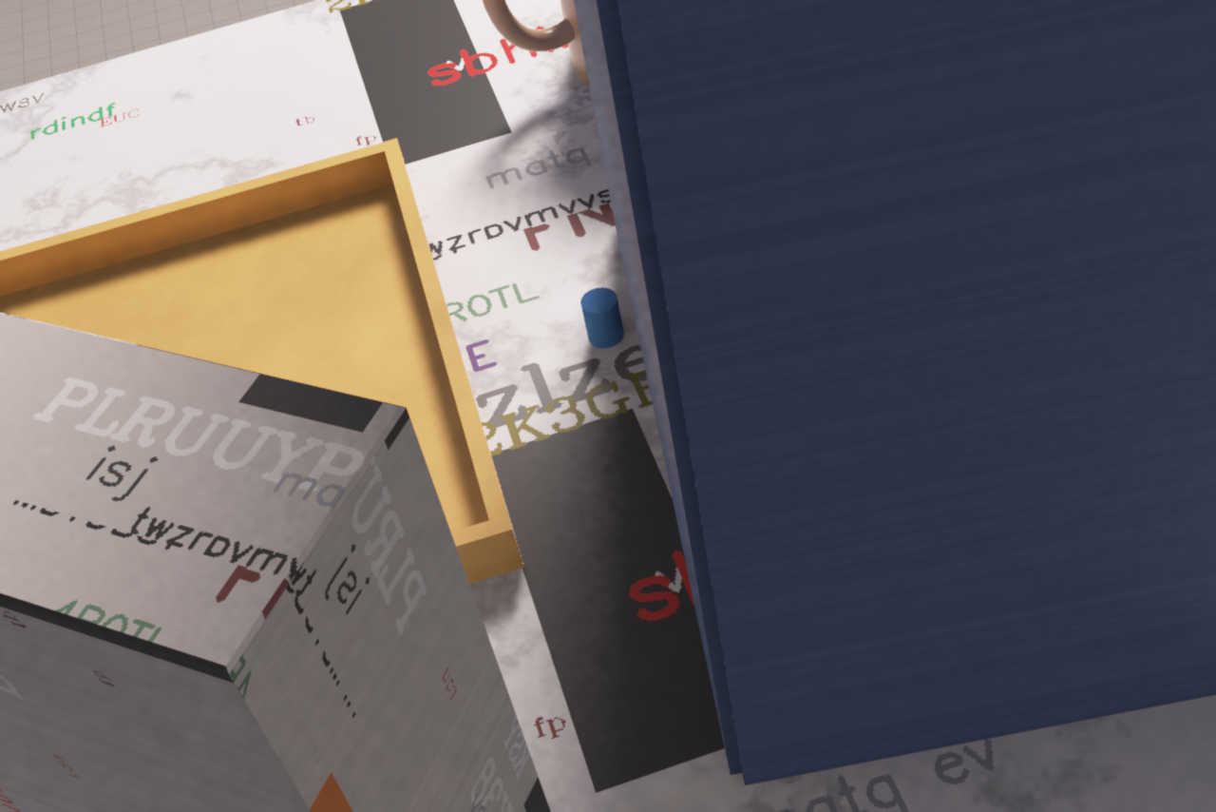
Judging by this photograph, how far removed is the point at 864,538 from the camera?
366 mm

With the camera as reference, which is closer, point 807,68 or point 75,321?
point 807,68

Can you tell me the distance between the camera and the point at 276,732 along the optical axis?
0.253 meters

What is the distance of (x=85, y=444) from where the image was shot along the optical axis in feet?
0.905

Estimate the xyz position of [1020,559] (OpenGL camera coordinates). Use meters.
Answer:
(0.104, -0.039, -0.380)

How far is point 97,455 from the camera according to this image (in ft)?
0.896

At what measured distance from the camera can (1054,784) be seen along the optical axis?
42.9 cm

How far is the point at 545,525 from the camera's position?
521 mm

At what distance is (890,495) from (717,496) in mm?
42

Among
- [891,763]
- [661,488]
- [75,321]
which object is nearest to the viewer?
[891,763]

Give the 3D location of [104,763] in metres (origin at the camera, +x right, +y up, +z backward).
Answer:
(-0.100, -0.071, -0.299)

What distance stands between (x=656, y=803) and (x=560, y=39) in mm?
366

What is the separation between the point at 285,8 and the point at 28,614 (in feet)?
6.258

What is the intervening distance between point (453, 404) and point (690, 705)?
15.9 cm

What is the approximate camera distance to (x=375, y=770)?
0.289 meters

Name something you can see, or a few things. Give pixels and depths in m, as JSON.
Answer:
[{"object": "cap", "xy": [602, 318], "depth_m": 0.564}]

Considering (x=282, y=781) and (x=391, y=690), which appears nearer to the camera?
(x=282, y=781)

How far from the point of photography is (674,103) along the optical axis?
26.8 cm
